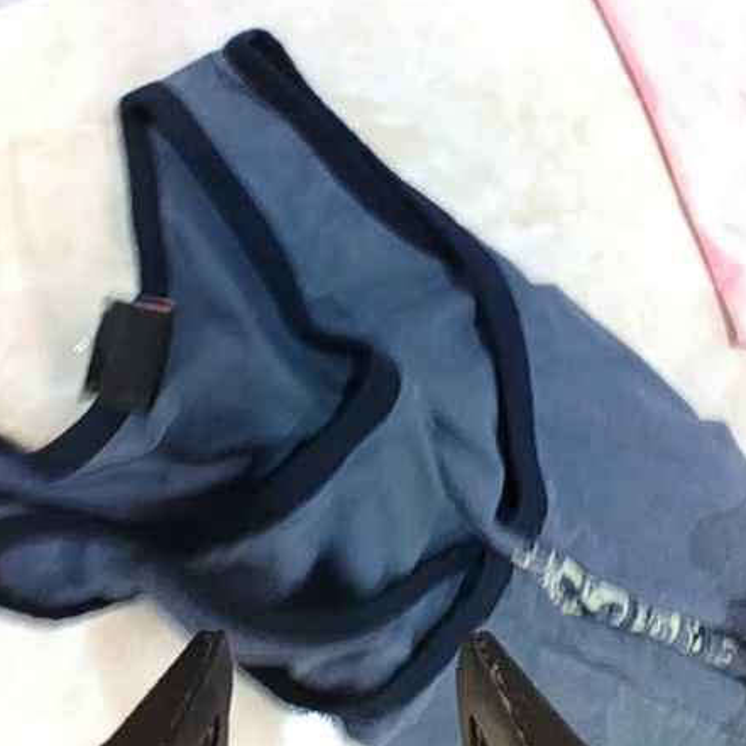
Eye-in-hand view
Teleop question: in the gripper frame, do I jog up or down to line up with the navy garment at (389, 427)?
down

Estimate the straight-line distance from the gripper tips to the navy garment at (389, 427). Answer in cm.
13.8

